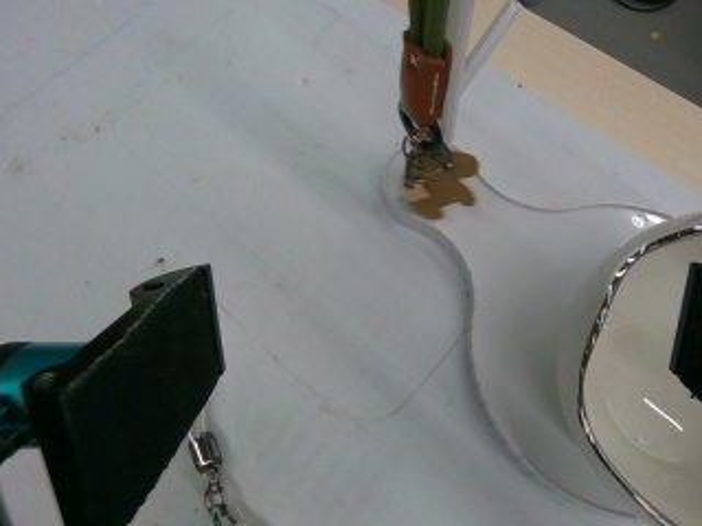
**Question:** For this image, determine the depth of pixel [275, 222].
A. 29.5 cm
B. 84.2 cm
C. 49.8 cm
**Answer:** A

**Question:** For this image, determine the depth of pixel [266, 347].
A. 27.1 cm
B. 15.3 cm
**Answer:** A

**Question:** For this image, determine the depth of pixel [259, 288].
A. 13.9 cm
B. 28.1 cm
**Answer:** B

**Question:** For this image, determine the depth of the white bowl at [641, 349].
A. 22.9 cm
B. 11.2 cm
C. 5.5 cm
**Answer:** A

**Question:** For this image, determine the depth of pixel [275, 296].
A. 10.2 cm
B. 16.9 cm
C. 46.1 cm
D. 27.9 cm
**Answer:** D

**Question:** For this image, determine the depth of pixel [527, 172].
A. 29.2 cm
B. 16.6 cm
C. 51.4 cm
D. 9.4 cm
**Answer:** A

